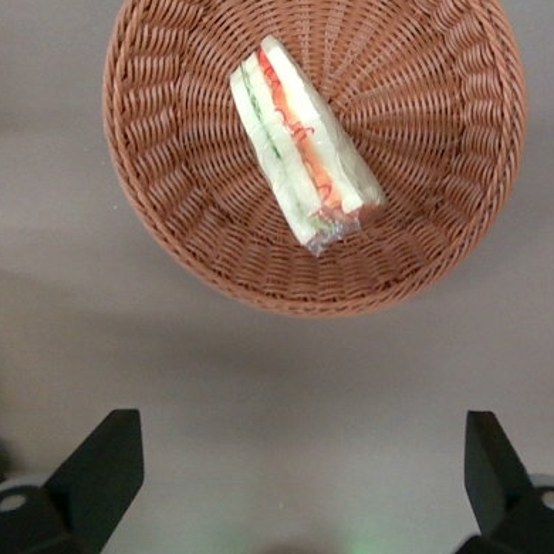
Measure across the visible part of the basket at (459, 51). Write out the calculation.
Real span: about 28.9 cm
Edges: (102, 104), (524, 104)
Apparent span = 524 - 102 = 422 px
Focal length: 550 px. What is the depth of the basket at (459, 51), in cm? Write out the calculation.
Distance from the camera = focal length * real span / apparent span = 550 * 28.9 / 422 = 37.7 cm
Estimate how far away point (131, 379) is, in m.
0.537
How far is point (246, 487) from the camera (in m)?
0.582
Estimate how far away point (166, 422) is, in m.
0.554
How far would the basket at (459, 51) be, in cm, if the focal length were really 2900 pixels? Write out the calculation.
Distance from the camera = focal length * real span / apparent span = 2900 * 28.9 / 422 = 198.6 cm
